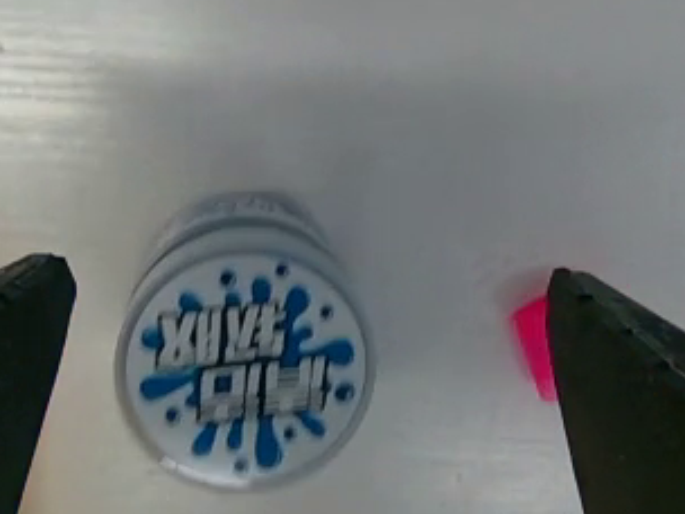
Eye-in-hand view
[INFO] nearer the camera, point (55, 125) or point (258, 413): point (258, 413)
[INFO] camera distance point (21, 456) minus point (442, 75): -14.4 centimeters
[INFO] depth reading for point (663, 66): 28.7 centimeters
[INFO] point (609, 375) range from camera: 11.7 centimeters
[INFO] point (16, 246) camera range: 27.3 centimeters
